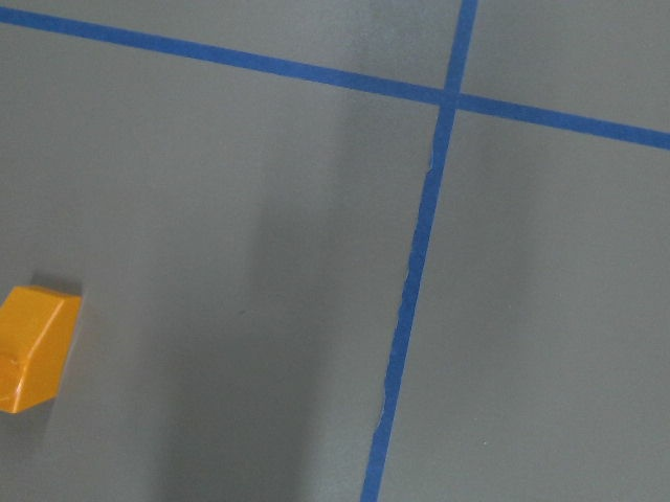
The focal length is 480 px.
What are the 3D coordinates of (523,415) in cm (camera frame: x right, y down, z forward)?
(11.2, 10.0, 29.0)

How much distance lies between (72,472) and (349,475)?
168mm

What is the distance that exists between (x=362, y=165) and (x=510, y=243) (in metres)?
0.10

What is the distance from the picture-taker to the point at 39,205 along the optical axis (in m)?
0.30

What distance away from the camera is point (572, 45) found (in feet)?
0.97

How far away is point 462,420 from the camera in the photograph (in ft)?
0.95

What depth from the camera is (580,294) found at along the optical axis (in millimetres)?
292

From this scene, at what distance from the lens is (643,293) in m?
0.29

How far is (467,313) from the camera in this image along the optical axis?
29.3 cm

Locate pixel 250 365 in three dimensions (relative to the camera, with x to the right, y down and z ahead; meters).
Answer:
(-0.052, 0.071, 0.294)

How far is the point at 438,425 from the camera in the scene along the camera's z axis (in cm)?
29.1

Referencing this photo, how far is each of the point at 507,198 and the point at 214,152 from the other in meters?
0.18

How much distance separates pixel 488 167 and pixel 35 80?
287mm

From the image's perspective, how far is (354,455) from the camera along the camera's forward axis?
291 millimetres

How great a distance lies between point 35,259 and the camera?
29.8cm

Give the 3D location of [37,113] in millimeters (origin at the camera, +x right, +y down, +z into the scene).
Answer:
(-187, -85, 301)

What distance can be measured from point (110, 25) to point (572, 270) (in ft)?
1.06

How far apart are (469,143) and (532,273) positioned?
0.287 ft
